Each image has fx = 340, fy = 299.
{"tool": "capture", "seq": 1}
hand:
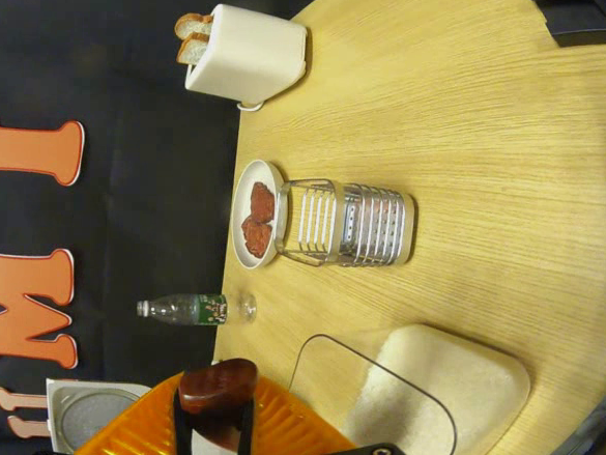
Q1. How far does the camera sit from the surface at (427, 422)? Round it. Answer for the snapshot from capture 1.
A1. ~21 centimetres

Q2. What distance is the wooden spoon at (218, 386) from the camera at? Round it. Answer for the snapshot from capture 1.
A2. ~10 centimetres

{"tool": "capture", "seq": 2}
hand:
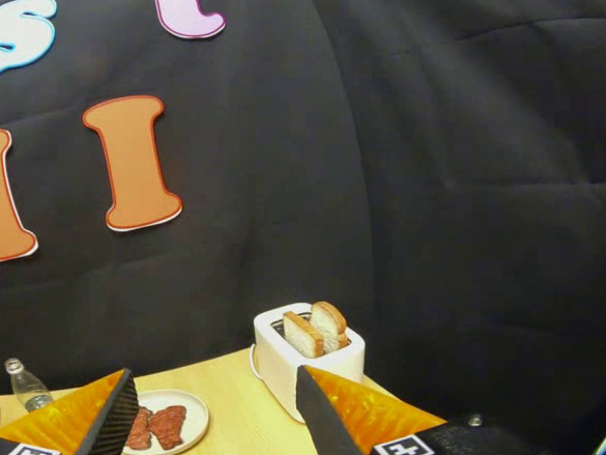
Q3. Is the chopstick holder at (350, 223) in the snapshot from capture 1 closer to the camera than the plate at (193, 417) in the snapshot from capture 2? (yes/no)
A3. Yes

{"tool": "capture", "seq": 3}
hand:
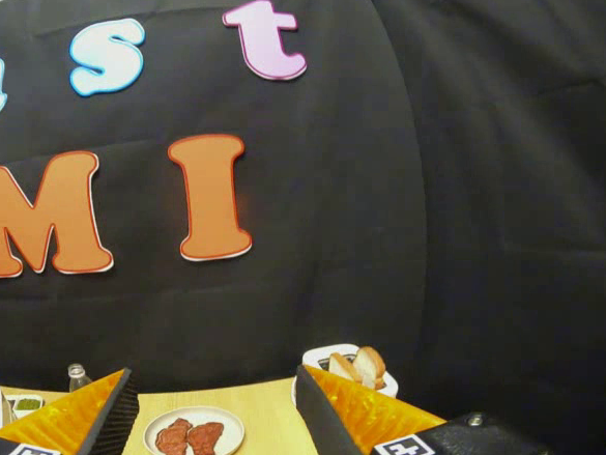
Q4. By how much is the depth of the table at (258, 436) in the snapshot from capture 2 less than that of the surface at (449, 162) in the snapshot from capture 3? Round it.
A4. 35 centimetres

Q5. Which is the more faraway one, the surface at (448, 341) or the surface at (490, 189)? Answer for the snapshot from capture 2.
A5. The surface at (448, 341)

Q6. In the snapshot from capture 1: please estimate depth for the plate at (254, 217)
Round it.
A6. ~61 centimetres

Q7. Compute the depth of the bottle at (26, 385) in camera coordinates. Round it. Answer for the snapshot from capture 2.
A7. ~33 centimetres

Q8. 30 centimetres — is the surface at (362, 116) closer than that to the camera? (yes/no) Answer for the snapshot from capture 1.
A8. No

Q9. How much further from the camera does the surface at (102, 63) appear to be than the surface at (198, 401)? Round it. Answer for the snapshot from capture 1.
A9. ~49 centimetres

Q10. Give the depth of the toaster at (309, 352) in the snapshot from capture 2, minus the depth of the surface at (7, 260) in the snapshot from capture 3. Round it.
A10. -8 centimetres

